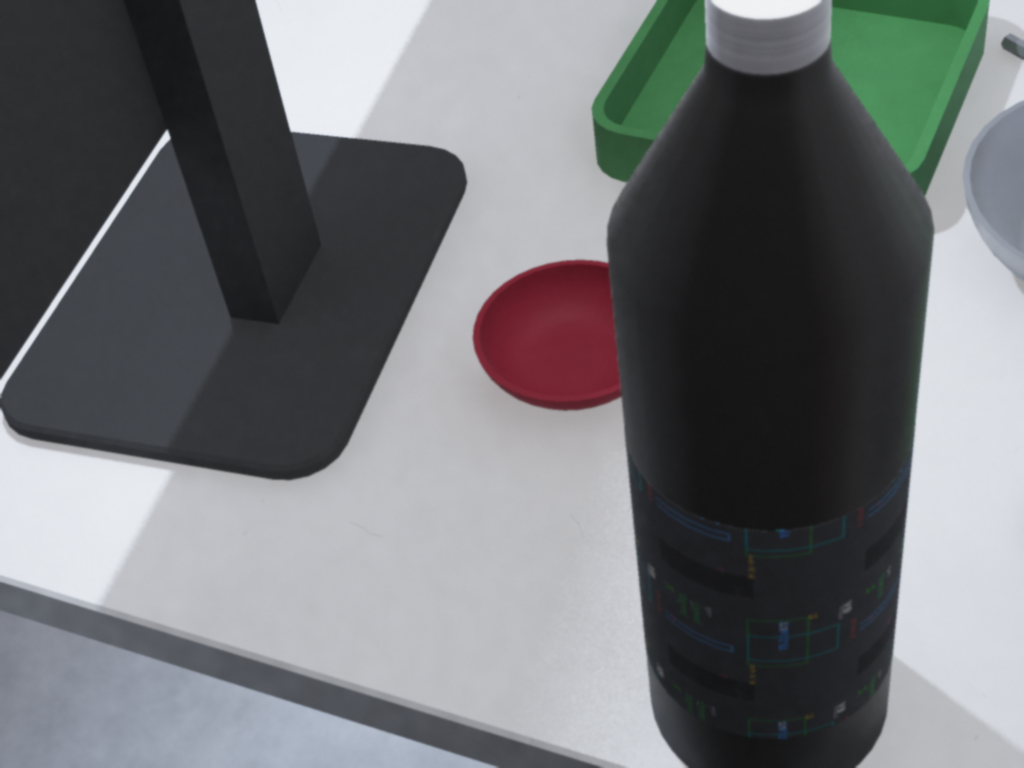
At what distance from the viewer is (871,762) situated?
23.37 inches

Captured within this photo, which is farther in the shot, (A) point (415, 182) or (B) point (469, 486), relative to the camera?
(A) point (415, 182)

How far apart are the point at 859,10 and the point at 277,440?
0.41 m

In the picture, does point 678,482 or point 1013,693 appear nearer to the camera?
point 678,482

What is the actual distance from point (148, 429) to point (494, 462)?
156 millimetres

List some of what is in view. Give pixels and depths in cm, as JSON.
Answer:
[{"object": "bottle", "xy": [770, 396], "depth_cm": 43.4}]

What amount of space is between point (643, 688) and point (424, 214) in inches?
11.27

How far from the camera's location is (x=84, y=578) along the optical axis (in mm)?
692

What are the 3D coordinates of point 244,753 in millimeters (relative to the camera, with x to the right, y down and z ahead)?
(-247, 341, 1524)

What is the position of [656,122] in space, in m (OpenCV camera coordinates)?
(0.074, -0.134, 0.849)

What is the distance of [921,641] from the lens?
2.052ft

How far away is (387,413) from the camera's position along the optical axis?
736mm

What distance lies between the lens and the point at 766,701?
1.781 feet

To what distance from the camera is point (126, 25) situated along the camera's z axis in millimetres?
655

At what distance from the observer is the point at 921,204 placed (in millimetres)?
438

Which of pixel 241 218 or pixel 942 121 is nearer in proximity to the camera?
pixel 241 218

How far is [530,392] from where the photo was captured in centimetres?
70.2

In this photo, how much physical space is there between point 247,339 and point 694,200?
0.39 metres
